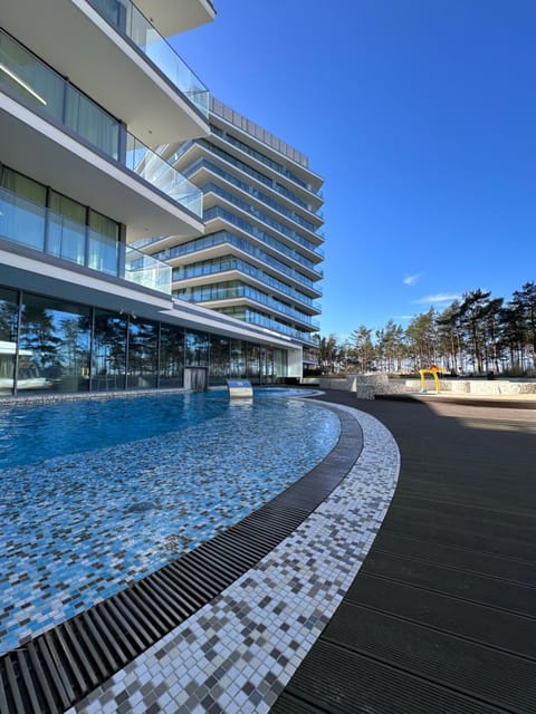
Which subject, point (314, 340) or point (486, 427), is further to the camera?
point (314, 340)

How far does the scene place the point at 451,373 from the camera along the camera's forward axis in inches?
1426

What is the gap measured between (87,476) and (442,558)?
414cm

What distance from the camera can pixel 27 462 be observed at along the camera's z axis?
4.76 metres

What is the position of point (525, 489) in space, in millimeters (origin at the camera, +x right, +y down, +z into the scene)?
(2832, 1456, 3348)

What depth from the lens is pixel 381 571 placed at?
1.95m

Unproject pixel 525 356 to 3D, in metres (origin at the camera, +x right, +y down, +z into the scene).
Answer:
(33.90, -0.07, 40.06)

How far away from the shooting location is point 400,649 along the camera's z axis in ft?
4.51

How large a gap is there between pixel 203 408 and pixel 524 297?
124ft

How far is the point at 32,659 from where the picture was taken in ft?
4.54

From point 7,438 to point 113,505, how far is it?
463 centimetres

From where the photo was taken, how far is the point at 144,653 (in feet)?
4.60

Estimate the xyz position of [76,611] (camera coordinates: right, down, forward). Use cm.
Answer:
(-109, 145, 173)

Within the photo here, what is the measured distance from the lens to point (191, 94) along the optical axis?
11695 millimetres

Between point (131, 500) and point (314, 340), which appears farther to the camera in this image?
point (314, 340)

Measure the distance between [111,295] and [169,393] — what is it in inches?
296

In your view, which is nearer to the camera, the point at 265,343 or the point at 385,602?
the point at 385,602

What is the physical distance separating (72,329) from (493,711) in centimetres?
1494

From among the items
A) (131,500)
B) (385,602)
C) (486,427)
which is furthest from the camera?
(486,427)

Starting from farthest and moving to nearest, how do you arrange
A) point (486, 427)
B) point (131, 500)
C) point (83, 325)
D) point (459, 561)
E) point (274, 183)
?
point (274, 183) → point (83, 325) → point (486, 427) → point (131, 500) → point (459, 561)

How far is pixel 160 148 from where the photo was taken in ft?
100

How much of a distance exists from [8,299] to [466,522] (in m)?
13.9

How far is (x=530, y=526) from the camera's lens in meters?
2.55
